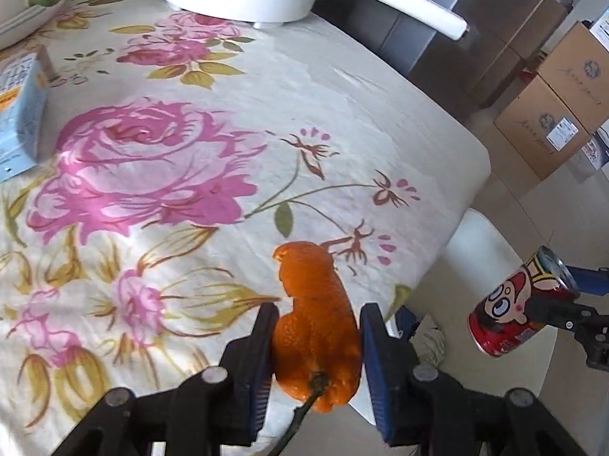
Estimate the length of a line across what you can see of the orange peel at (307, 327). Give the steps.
Real size: about 2.8 cm
Endpoints: (275, 327), (357, 327)
Size in the image = 357 - 275 = 82 px
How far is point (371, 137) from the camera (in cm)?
28.4
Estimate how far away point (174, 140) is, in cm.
21.0
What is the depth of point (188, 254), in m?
0.174
